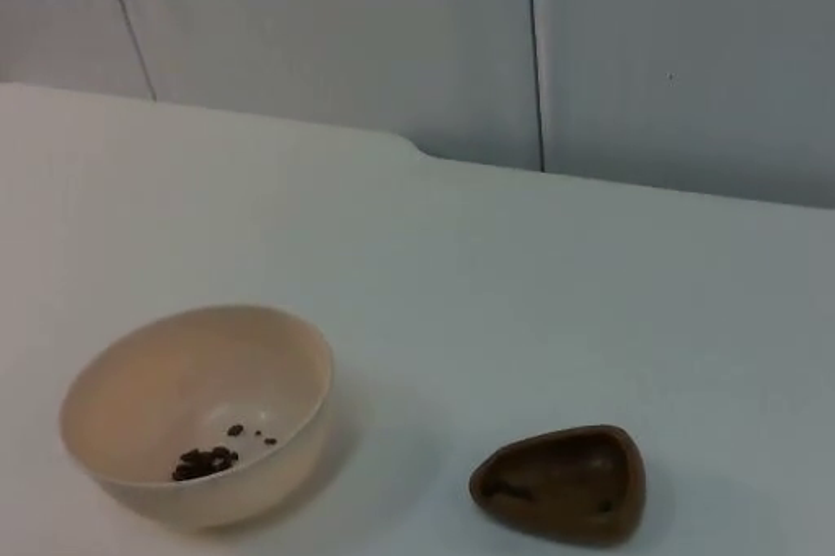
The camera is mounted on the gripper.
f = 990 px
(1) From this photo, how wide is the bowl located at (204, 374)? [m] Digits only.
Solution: 0.143
